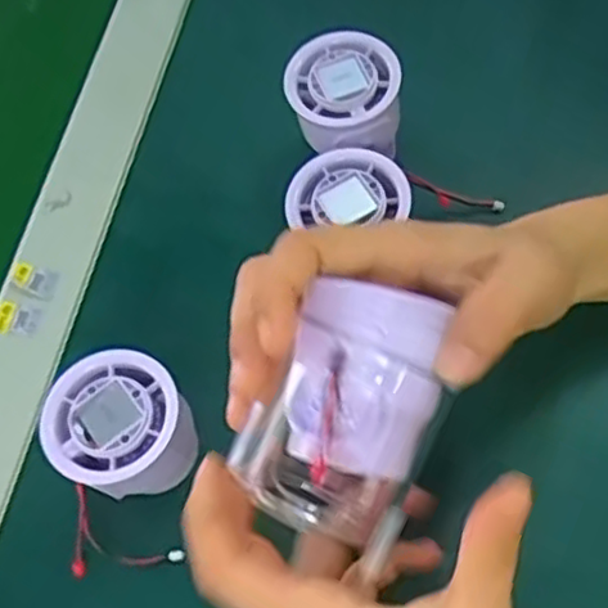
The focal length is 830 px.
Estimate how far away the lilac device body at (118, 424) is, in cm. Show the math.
Opposite edges: (38, 424), (195, 424)
Actual span ≈ 6.5 cm
Span in pixels = 195 − 38 = 157 px
Depth = focal length × actual span ÷ span in pixels = 830 × 6.5 ÷ 157 = 34.4 cm
